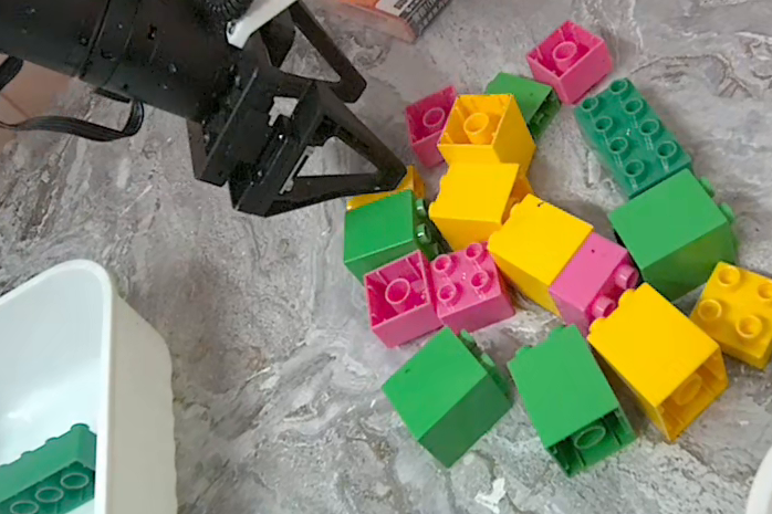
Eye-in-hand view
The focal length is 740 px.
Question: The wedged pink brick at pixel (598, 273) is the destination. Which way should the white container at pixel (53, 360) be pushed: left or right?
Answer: right

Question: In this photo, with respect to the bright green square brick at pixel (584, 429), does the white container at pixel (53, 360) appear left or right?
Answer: left

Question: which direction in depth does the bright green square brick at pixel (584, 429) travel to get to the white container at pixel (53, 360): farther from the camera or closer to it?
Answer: farther

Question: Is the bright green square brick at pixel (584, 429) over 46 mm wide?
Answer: no

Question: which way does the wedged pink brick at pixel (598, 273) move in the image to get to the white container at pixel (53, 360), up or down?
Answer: down

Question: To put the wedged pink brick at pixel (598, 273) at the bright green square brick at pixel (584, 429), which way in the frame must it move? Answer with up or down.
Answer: down

